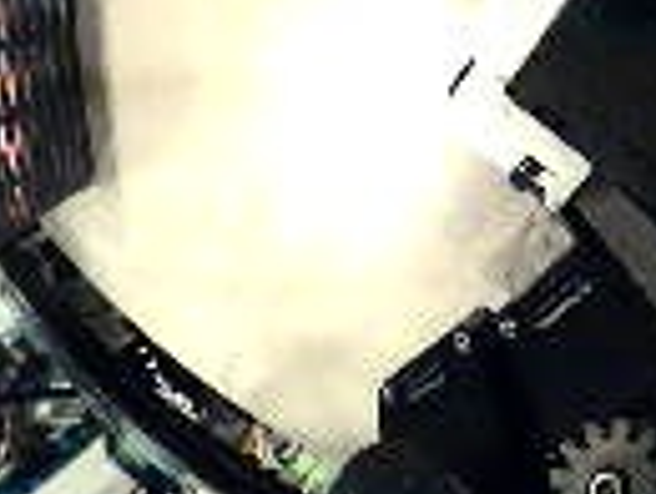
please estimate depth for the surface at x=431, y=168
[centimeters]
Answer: approx. 12.1 cm
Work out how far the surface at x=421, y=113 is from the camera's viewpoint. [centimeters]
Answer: approx. 11.1 cm
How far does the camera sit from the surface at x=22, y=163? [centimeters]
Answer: approx. 19.3 cm
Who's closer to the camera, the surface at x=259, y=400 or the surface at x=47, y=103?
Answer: the surface at x=47, y=103
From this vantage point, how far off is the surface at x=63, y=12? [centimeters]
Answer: approx. 16.7 cm
